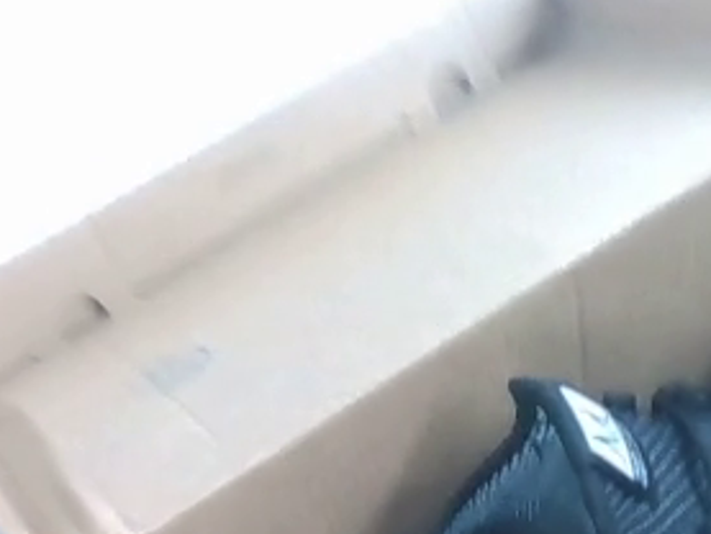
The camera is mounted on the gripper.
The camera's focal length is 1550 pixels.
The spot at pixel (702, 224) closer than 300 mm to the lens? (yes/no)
no
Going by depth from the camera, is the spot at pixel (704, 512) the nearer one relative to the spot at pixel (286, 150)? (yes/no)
yes
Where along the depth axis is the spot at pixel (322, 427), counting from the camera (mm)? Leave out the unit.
475
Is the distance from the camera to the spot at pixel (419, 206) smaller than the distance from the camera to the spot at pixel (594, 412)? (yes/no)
no
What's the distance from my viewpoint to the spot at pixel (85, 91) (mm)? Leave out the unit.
601
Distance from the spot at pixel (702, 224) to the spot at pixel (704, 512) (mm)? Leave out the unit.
97
